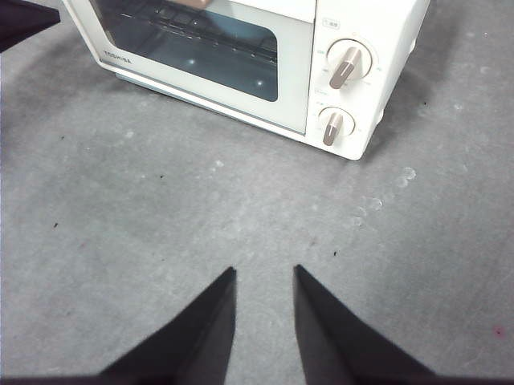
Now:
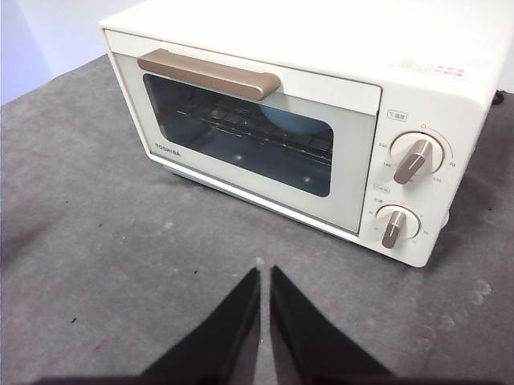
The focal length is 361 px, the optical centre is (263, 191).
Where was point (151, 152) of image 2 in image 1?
[101, 60]
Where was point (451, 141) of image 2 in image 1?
[377, 48]
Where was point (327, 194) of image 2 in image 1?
[276, 99]
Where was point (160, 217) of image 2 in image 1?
[120, 127]
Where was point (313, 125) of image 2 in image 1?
[259, 31]
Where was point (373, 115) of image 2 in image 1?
[311, 23]
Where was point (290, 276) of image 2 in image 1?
[247, 174]
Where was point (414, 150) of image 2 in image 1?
[346, 57]
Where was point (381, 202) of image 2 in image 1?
[322, 105]
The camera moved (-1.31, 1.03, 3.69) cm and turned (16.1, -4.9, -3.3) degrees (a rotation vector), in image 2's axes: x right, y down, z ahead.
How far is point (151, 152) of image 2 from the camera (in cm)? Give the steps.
Match in image 1: (101, 60)
Lens distortion: small
With the camera's turn undone = (101, 60) rotated by (-16.1, 4.9, 3.3) degrees = (150, 162)
Disparity in y = 162 - 152 = 10 px
Pixels from centre = 162 - 191 = -29 px
Depth = (focal length * move down - pixels from centre * move ahead) / disparity = (361 * 1.03 - (-29) * 3.69) / 10 = (371.83 - (-107.01)) / 10 = 478.84 / 10 = 47.9 cm
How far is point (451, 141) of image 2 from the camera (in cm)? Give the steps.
Match in image 1: (377, 48)
Lens distortion: small
With the camera's turn undone = (377, 48) rotated by (-16.1, 4.9, 3.3) degrees = (408, 161)
Disparity in x = 408 - 451 = -43 px
Pixels from centre = 408 - 263 = 145 px
Depth = (focal length * move right - pixels from centre * move ahead) / disparity = (361 * (-1.31) - 145 * 3.69) / (-43) = (-472.91 - 535.05) / (-43) = -1007.96 / (-43) = 23.4 cm
